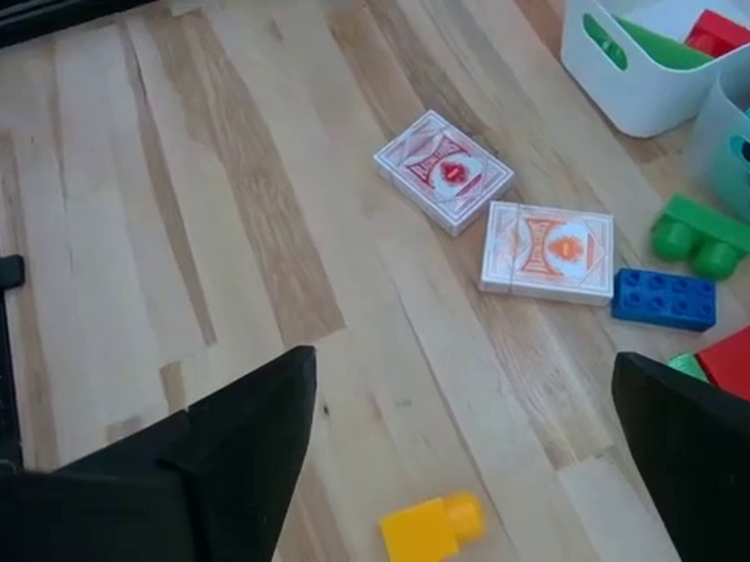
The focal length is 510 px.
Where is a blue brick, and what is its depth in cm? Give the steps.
Location: (663, 298)
Edges: (614, 292), (715, 307)
Span in the image = √((715 − 614)² + (307 − 292)²) = 102 px
True span ≈ 6.6 cm
Depth = focal length × true span / span in the image = 510 × 6.6 / 102 = 33.0 cm
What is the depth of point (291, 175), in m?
0.419
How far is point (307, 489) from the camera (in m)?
0.323
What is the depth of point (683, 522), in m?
0.083
